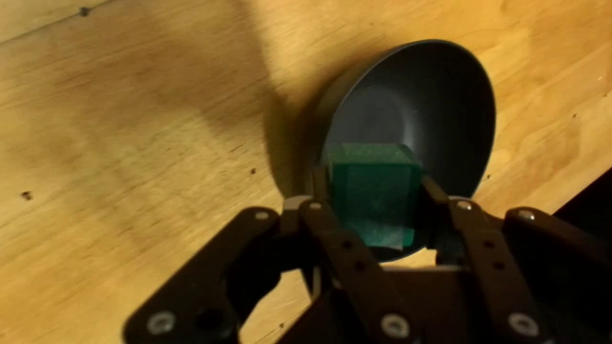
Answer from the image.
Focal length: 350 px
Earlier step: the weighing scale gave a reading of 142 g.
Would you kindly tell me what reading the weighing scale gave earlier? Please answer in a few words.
142 g
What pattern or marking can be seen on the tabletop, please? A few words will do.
Wood grain with small dark spots
Give me the depth of the surface at <174, 295>.
Around 3.2 inches.
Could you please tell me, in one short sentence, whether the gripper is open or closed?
The gripper is closed around a green block-like object.
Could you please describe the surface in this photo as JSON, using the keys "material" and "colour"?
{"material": "wood", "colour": "light brown"}
Give me the range from the camera to the surface at <202, 55>.
It's 8.7 inches away.
